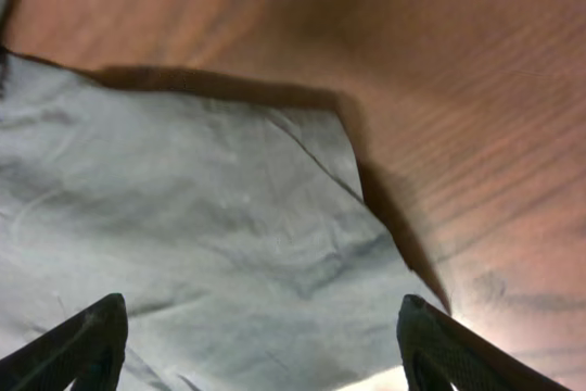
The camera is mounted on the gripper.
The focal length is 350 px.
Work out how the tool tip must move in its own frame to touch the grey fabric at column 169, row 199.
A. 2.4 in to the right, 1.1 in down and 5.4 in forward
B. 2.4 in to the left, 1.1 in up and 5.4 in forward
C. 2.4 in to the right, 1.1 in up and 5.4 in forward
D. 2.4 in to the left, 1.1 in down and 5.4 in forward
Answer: D
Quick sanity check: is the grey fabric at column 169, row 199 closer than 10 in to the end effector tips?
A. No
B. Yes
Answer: B
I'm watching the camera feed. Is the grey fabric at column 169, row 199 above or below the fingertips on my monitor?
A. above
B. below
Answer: A
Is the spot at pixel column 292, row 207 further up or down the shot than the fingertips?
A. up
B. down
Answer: A
